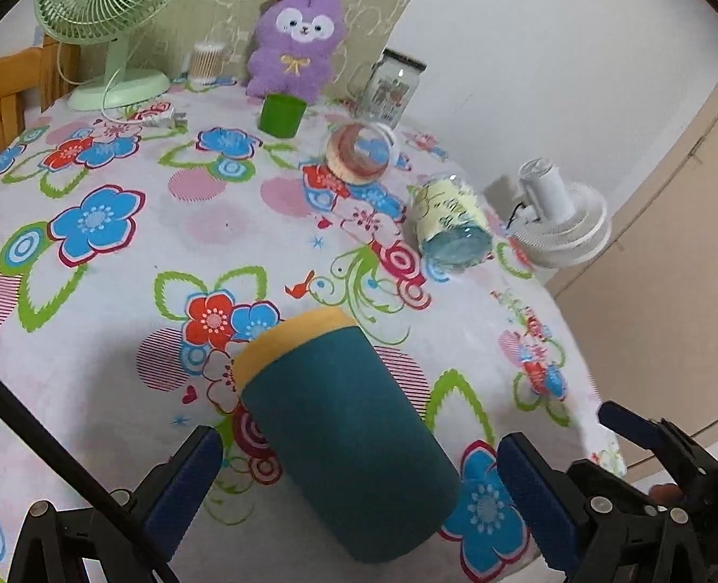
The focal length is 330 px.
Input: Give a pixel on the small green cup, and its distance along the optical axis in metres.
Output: (282, 114), 0.345 m
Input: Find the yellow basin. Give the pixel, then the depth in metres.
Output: Not in this picture
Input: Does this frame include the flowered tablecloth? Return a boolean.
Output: True
